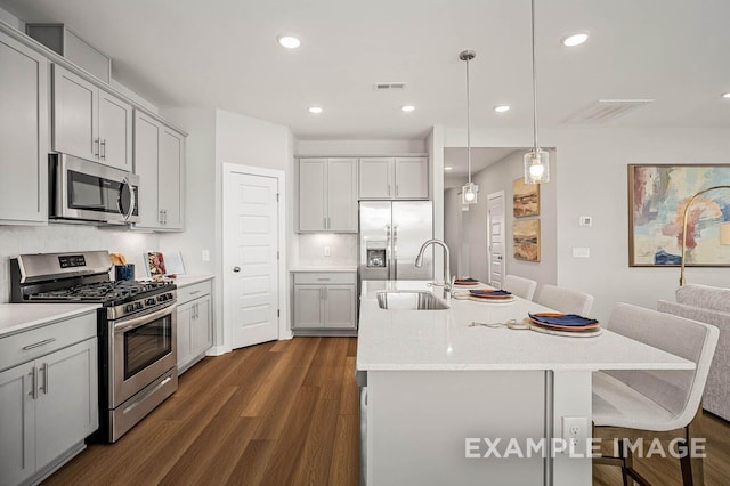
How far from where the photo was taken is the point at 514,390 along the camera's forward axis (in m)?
1.24

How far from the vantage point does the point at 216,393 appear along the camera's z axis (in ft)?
9.74

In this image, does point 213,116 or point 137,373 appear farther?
point 213,116

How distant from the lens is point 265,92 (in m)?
3.53

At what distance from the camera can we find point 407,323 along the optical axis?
63.7 inches

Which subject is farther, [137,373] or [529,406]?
[137,373]

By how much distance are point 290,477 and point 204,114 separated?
11.8 feet

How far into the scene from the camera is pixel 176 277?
141 inches

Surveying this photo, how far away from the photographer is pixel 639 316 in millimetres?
1679

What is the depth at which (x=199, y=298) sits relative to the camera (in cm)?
355

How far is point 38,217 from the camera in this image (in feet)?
6.89

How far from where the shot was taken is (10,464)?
164 centimetres

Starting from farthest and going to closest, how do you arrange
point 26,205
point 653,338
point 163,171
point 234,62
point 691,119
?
1. point 691,119
2. point 163,171
3. point 234,62
4. point 26,205
5. point 653,338

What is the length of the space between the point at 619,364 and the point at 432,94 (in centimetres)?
303

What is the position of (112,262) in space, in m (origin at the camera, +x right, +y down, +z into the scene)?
(-2.10, 0.17, 3.04)

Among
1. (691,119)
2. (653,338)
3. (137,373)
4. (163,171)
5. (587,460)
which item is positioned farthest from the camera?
(691,119)

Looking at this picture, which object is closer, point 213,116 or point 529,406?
point 529,406

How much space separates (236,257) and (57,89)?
2193 millimetres

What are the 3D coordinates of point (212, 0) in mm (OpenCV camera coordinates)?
(-900, -1433, 2160)

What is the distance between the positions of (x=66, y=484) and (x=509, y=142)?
5097 millimetres

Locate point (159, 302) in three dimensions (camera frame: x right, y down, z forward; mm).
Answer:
(-1510, 439, 2680)

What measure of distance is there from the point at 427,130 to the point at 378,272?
6.35ft

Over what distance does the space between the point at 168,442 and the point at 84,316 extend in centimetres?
91
